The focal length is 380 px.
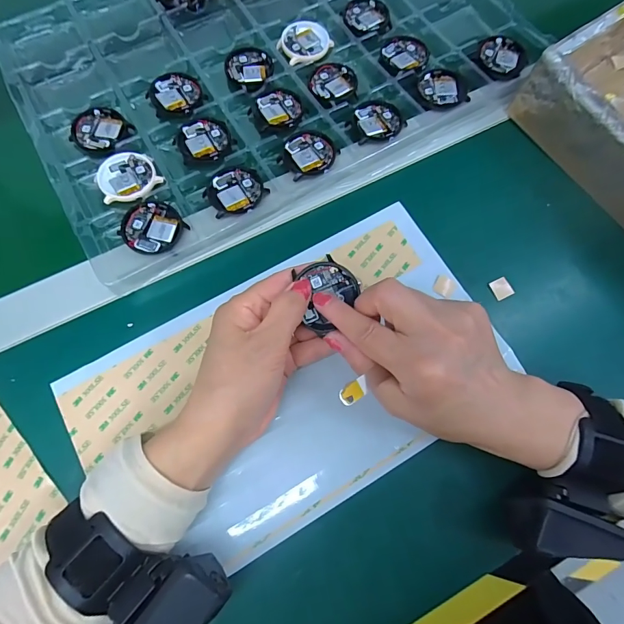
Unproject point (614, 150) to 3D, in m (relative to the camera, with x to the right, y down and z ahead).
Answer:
(0.220, -0.117, 0.279)

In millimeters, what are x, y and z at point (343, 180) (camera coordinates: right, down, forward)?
(26, -110, 320)

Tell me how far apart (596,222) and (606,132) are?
0.07 metres

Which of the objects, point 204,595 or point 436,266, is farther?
point 436,266

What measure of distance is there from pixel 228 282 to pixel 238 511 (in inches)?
6.54

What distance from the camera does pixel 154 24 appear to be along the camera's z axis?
365 millimetres

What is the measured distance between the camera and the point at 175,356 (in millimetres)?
281

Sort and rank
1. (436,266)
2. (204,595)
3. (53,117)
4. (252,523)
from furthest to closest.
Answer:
(53,117) → (436,266) → (252,523) → (204,595)

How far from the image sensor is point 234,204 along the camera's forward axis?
0.31m

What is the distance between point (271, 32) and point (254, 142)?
132 mm

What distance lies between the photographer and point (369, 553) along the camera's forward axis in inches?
9.84

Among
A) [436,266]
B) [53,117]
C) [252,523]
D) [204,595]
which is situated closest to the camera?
[204,595]

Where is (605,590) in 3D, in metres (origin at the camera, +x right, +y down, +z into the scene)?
(0.701, 0.665, 0.920)

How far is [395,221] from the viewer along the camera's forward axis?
317 millimetres

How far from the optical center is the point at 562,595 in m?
0.40

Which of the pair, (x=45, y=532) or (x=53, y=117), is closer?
(x=45, y=532)

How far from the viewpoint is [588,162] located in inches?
12.05

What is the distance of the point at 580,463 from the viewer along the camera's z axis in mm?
216

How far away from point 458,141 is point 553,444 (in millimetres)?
258

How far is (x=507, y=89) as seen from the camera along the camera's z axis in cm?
34.2

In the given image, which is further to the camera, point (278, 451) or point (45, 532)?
point (278, 451)

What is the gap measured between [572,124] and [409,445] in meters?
0.28

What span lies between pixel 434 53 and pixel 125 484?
433 millimetres
